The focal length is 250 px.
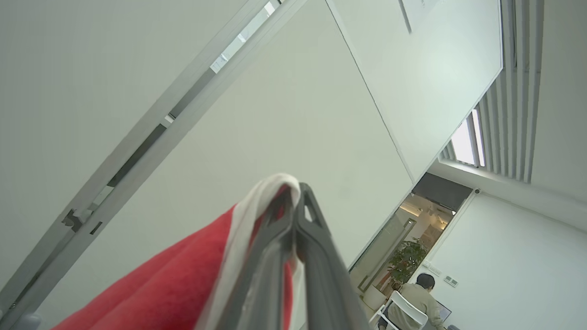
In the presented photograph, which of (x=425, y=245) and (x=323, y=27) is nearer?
(x=323, y=27)

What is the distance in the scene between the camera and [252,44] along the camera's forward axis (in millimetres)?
561

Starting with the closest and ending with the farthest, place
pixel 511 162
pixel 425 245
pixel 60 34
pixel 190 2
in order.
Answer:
pixel 60 34 < pixel 190 2 < pixel 511 162 < pixel 425 245

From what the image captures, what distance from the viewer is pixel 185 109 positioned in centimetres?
53.5

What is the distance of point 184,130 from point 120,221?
0.834 ft

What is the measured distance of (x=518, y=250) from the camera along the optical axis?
286.8 centimetres

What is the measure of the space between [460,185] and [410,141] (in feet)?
11.22

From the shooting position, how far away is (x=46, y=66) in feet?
1.26

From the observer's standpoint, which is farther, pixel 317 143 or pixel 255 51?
pixel 317 143

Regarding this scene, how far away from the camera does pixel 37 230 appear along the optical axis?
458 mm

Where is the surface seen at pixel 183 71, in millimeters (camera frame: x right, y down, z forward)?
(-229, -195, 507)

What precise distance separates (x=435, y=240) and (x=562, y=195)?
1575mm

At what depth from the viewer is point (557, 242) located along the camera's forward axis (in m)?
2.69

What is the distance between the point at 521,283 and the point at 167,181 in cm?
375.1

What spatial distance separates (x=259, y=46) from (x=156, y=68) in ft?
0.75

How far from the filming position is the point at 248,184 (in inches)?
27.38

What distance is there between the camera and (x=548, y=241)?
2.75 meters

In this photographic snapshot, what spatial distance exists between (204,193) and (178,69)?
0.991 feet

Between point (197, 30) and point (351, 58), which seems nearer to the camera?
point (197, 30)

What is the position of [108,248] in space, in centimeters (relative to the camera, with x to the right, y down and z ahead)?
(-43.0, 19.5, 54.6)

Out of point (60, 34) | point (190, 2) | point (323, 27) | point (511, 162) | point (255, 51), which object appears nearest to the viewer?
point (60, 34)

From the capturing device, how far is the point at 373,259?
3.98 meters

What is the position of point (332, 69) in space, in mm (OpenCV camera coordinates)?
(112, -272, 711)
